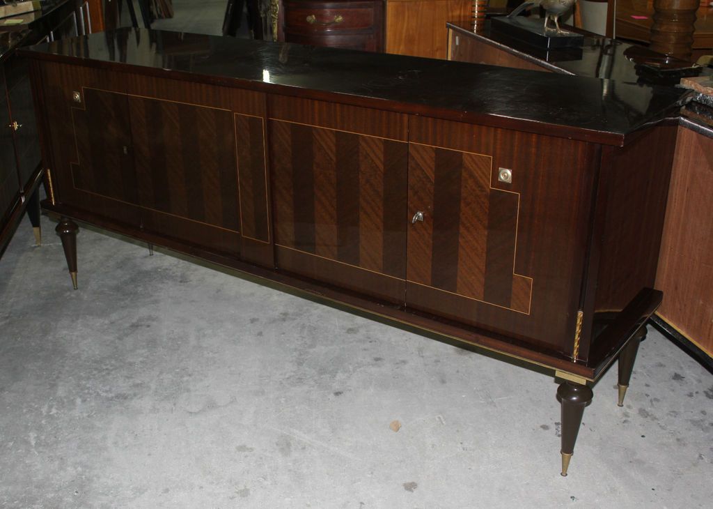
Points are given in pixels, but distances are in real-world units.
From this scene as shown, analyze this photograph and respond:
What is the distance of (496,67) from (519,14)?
4.43ft

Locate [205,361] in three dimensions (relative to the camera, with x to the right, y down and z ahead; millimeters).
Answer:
(-495, 349, 2564)

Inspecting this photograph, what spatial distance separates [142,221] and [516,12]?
1745 millimetres

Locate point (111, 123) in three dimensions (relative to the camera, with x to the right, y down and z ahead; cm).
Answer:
(-79, -42, 253)

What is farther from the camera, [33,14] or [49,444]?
[33,14]

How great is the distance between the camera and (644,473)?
2047 mm

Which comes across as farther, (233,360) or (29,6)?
(29,6)

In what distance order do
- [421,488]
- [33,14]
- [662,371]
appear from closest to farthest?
1. [421,488]
2. [662,371]
3. [33,14]

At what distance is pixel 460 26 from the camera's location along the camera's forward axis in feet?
11.3

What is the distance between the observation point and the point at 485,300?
76.0 inches

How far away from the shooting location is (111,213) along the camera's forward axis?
2.71 m

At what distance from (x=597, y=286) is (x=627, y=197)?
21cm

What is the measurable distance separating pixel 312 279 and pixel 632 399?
1.03 m

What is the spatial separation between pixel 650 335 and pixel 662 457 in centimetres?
70

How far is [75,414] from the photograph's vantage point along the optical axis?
7.54 feet

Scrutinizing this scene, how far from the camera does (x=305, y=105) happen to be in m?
2.07

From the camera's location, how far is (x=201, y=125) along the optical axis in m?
2.31

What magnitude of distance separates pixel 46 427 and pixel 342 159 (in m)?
1.14

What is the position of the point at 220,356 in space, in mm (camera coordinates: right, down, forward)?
(-450, 337, 2592)

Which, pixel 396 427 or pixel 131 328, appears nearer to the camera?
pixel 396 427

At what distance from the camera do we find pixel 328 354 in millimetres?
2605

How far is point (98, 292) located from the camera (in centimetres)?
300

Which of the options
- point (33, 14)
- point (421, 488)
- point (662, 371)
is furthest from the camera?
point (33, 14)
